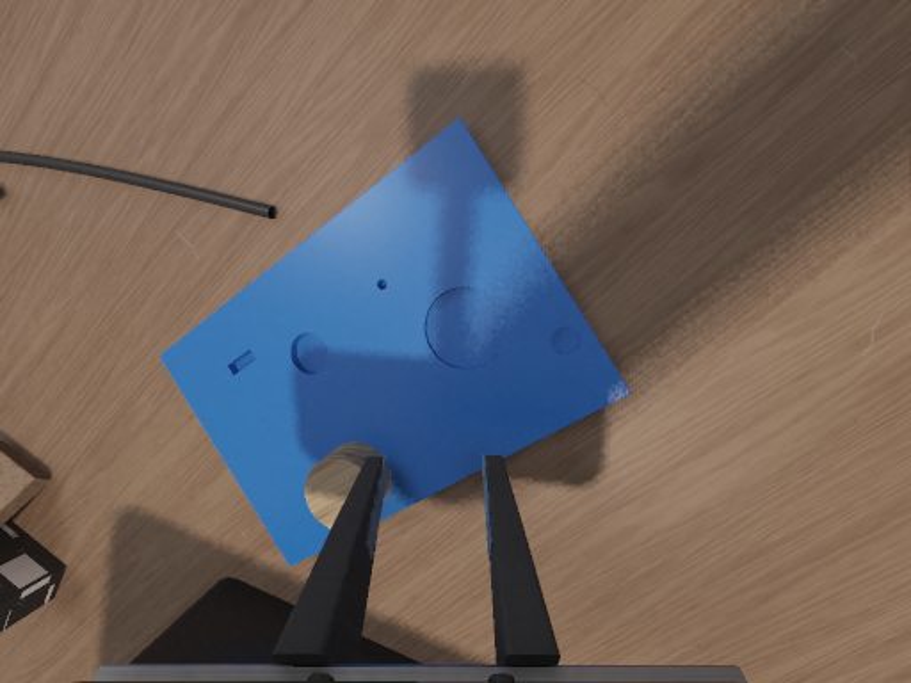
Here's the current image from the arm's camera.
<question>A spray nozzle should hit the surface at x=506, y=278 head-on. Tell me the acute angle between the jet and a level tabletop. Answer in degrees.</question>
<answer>90</answer>
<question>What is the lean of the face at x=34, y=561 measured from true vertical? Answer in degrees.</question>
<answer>0</answer>
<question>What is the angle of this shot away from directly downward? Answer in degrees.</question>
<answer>14</answer>
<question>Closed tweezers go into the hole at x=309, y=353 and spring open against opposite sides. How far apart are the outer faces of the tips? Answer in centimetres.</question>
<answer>2</answer>
